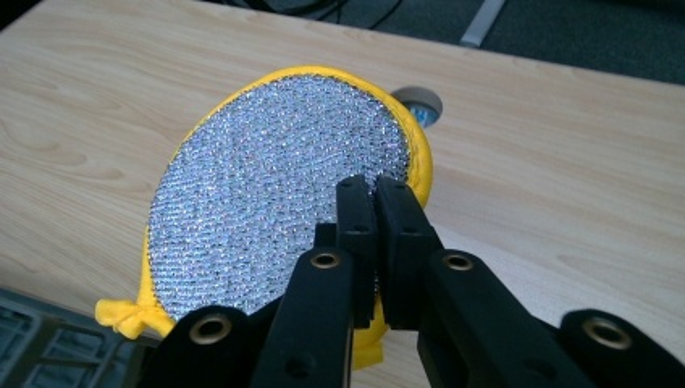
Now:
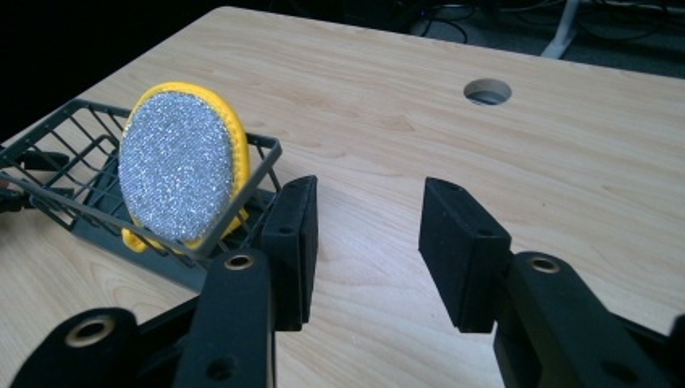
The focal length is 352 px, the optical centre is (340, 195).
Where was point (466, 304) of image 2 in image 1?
on the gripper
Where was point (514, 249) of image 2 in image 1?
hidden
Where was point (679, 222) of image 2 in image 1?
[652, 309]
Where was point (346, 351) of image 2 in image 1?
out of view
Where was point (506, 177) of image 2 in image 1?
hidden
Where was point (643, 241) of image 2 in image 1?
hidden
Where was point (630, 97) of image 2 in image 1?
[586, 110]
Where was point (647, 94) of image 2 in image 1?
[605, 104]
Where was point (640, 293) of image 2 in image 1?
out of view
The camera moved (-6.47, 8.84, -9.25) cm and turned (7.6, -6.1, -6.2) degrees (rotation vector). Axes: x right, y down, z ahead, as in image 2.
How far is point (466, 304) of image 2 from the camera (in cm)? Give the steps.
Same point in image 1: it moves with the camera, so can't triangulate
Estimated depth ~ 8.0 cm
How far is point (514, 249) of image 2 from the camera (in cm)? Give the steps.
Same point in image 1: hidden, so can't triangulate
Estimated depth ~ 26.5 cm
